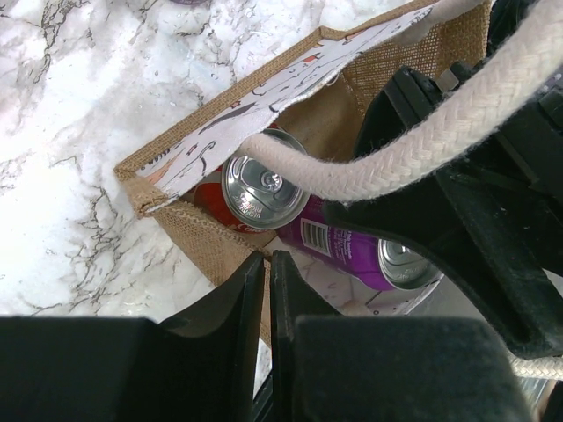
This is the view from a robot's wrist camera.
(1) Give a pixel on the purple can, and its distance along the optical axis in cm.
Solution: column 347, row 246, 18.2 centimeters
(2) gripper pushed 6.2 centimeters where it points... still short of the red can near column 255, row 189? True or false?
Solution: false
